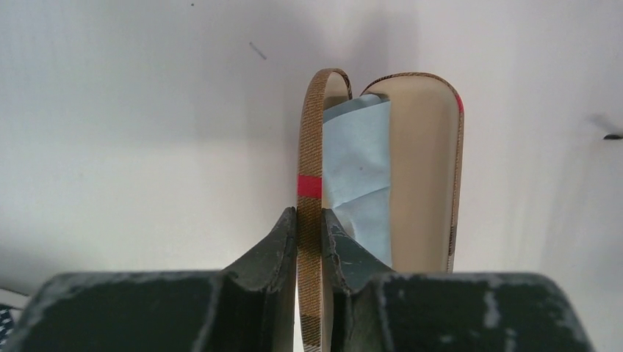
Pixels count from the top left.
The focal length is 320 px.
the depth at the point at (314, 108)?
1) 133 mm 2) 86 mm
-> 1
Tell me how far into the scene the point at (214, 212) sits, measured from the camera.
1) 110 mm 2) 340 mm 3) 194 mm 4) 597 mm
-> 3
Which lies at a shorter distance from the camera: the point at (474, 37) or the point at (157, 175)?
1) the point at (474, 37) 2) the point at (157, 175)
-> 2
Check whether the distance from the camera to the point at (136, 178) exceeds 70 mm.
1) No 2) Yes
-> 2
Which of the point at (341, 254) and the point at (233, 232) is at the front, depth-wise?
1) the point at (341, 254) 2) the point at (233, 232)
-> 1
